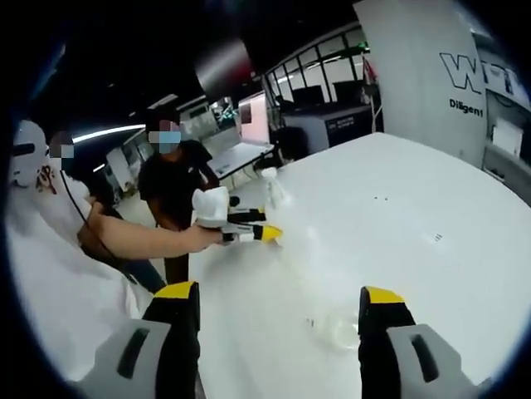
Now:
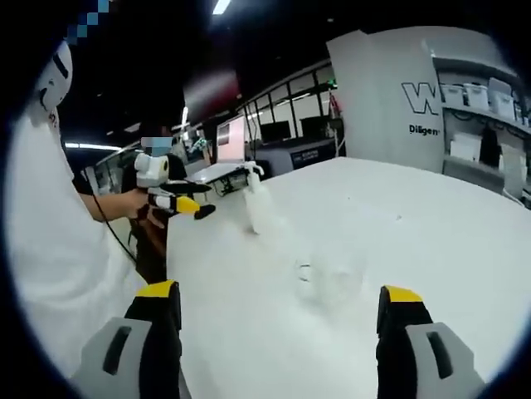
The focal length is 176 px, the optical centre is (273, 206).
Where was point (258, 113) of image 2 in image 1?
[288, 77]
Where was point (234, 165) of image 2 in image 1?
[258, 149]
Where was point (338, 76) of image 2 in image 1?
[369, 40]
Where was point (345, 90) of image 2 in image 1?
[379, 56]
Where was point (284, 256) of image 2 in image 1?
[304, 281]
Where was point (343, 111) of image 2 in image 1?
[378, 77]
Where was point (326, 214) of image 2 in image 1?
[358, 223]
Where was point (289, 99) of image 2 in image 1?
[320, 62]
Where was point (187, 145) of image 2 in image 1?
[216, 111]
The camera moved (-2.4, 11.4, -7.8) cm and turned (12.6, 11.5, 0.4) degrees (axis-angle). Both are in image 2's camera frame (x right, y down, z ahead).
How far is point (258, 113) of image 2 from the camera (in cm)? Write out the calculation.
In image 1: (288, 77)
Lens distortion: too large to triangulate
Depth by eye: about 480.4 cm
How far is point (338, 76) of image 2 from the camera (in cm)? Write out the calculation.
In image 1: (369, 40)
Lens distortion: too large to triangulate
Depth by eye: about 217.5 cm
